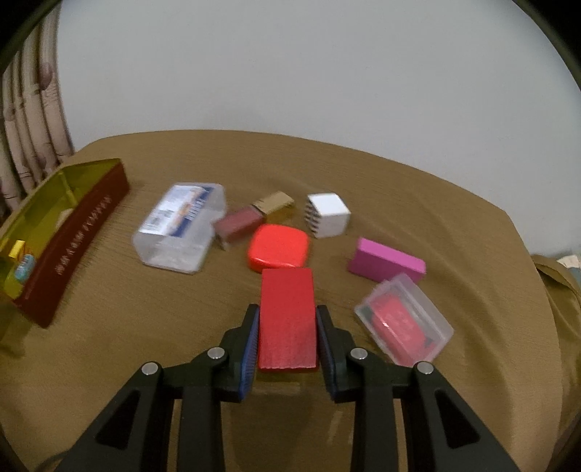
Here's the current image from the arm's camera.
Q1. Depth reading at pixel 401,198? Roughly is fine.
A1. 28 cm

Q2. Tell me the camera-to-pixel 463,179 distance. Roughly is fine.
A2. 33 cm

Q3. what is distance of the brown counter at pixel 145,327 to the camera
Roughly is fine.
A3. 14 cm

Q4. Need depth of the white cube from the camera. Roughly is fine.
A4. 20 cm

